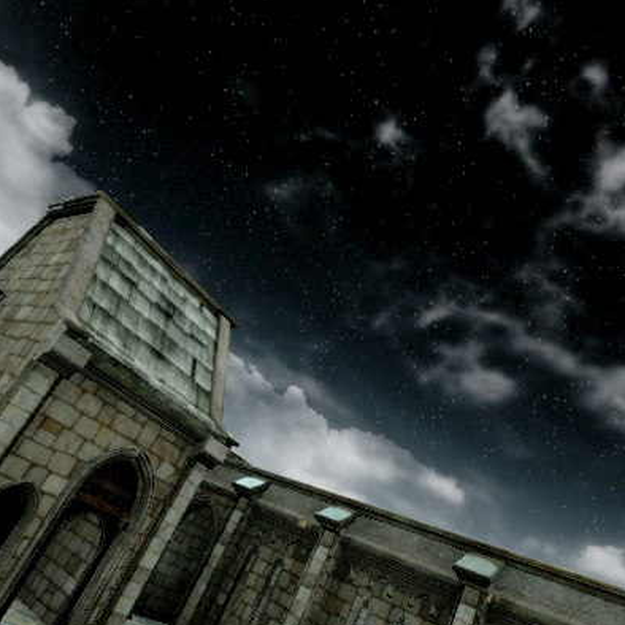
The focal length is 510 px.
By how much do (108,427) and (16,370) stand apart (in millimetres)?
1811

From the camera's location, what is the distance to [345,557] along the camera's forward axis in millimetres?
11771

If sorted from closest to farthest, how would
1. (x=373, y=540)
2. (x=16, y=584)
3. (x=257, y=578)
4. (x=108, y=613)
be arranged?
(x=16, y=584)
(x=108, y=613)
(x=373, y=540)
(x=257, y=578)

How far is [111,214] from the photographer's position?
37.5 ft

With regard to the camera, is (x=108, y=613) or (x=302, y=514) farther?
(x=302, y=514)

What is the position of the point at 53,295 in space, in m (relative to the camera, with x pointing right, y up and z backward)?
(-4.84, 0.24, -9.71)

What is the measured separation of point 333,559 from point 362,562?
716mm

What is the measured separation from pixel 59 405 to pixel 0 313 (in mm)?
3330

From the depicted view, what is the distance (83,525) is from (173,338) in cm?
488

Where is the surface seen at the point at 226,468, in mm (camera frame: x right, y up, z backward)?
(-2734, -5034, -15676)

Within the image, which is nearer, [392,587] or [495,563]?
[495,563]

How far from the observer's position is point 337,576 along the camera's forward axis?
1159 centimetres

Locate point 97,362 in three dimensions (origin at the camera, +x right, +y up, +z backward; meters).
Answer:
(-3.74, -0.93, -8.89)

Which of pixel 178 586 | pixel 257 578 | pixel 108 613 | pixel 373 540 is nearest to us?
pixel 108 613

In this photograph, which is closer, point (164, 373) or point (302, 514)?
point (164, 373)

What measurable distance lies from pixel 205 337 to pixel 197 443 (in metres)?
3.13

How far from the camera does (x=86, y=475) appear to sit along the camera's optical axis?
29.3 feet

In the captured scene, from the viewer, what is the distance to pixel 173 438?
10299 mm

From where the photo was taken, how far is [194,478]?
414 inches

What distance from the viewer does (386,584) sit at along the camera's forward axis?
428 inches

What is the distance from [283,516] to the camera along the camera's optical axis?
1315cm

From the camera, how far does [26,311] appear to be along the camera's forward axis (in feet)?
32.7

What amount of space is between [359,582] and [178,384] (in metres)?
6.22
